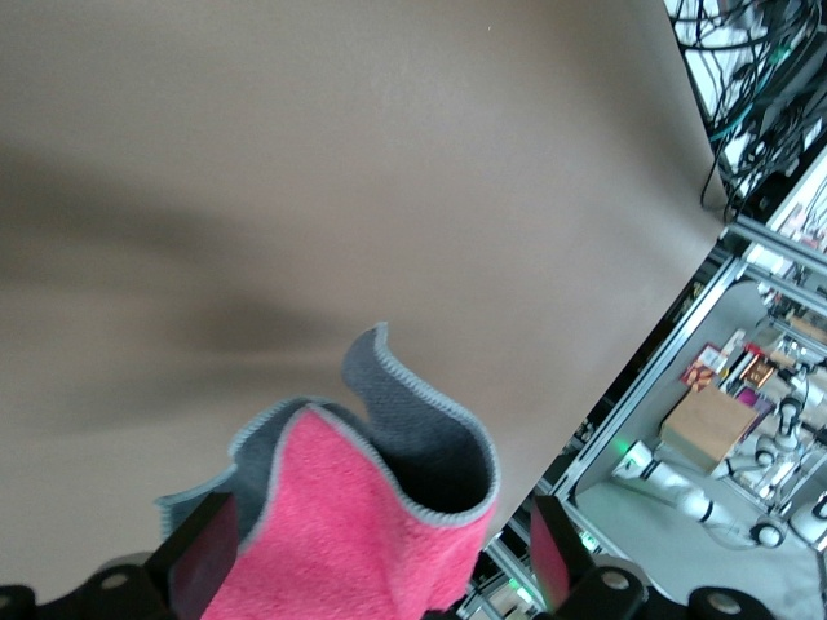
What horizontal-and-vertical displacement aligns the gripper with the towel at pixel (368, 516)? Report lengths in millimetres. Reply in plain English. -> I'd say 10 mm to the left and 24 mm down.
